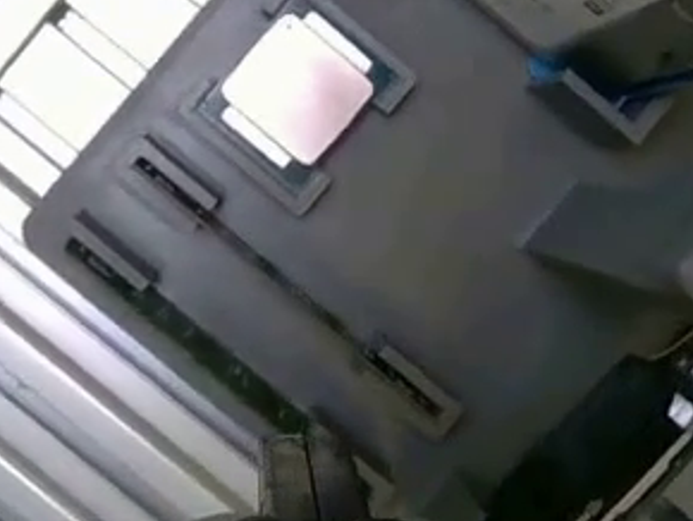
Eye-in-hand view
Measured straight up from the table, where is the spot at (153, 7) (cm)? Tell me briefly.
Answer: Its height is 0.0 centimeters.
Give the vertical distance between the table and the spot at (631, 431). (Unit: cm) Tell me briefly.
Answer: Its height is 7.7 centimeters.
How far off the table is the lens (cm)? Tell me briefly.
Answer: It's 35.0 centimeters up.
